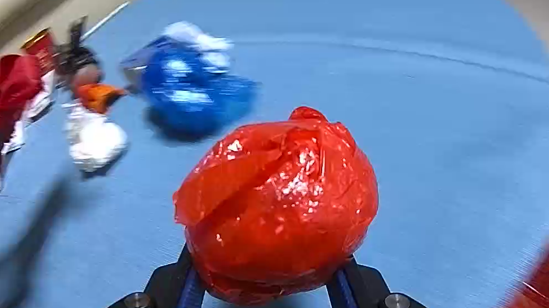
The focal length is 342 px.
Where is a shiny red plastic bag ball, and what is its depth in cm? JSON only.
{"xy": [277, 208], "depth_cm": 8.5}
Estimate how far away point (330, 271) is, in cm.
9.3
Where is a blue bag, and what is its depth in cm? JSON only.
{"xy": [190, 94], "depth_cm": 28.1}
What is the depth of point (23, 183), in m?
0.336
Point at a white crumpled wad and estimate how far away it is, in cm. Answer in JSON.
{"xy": [96, 142], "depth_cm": 29.2}
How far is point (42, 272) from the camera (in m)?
0.236
